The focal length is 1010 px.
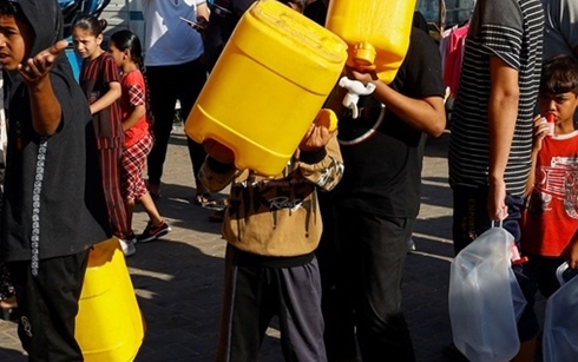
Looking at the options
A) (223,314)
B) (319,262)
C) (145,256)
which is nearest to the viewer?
(223,314)

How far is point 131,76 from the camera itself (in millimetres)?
7350

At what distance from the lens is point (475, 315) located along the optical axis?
156 inches

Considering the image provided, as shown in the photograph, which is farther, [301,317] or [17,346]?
[17,346]

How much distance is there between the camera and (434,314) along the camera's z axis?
19.2 feet

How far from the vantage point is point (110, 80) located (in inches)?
265

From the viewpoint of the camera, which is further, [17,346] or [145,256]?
[145,256]

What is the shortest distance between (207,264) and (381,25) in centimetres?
386

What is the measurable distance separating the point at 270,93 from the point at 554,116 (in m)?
1.72

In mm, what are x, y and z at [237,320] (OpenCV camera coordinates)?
(-191, 518, 3785)

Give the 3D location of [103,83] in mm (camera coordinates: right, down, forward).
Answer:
(-1236, -652, 6764)

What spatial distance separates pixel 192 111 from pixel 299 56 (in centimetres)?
42

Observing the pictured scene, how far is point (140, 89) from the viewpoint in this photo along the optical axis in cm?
740

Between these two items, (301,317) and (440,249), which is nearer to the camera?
(301,317)

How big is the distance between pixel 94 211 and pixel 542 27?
1.89 m

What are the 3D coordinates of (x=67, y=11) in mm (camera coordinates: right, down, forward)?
(-2255, -1733, 10367)

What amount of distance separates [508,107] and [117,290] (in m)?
1.71

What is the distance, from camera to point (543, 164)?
440 centimetres

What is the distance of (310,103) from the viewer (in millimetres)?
3184

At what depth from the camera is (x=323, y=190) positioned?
364cm

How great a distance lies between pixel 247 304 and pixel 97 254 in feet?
2.26

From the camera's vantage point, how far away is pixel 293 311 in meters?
3.72

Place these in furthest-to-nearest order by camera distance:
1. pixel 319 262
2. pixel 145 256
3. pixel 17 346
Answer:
1. pixel 145 256
2. pixel 17 346
3. pixel 319 262
